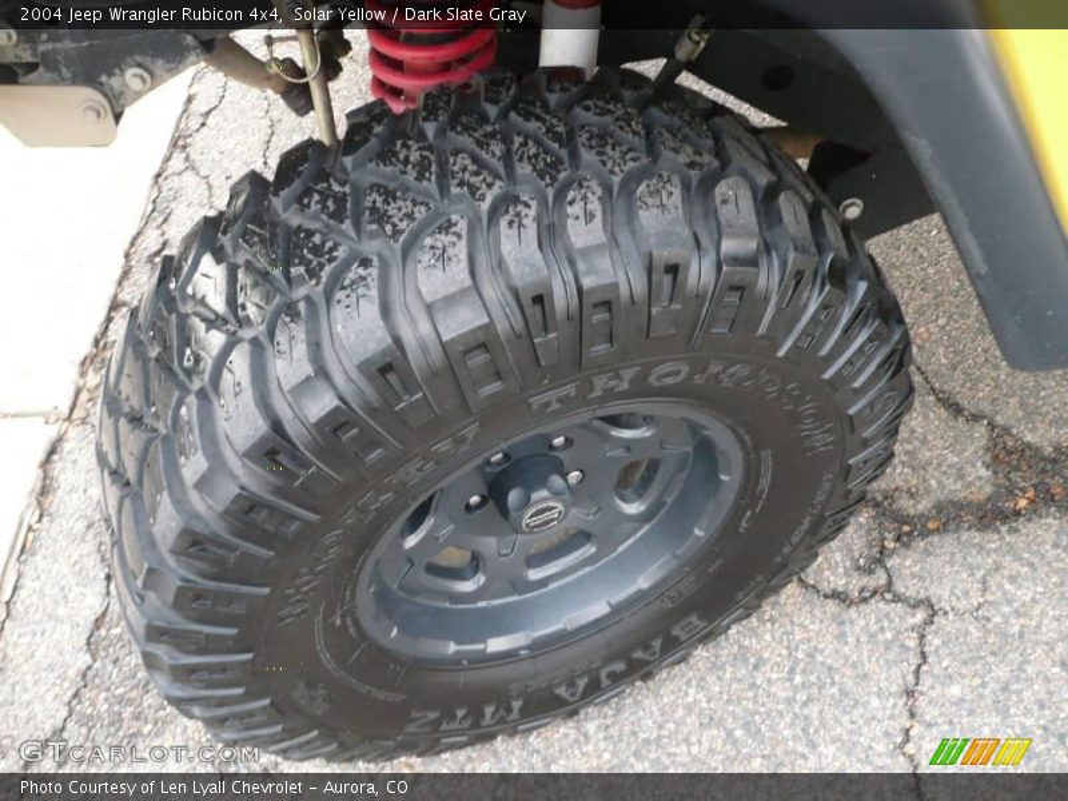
Q: Verify: width of the wheel center cap > 0.04 m?
A: Yep.
Q: Looking at this photo, what's the depth of the off-road tire?
A: 1.32 m.
Q: What's the camera's distance to the wheel center cap?
A: 1.57 m.
